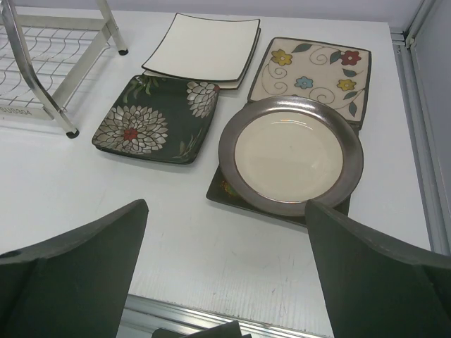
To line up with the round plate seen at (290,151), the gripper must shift right.
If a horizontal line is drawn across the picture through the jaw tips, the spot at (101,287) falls below it.
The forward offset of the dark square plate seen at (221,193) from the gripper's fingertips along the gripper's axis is 16 centimetres.
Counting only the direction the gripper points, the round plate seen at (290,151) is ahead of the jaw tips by 23 centimetres.
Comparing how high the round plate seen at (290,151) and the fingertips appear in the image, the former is higher.
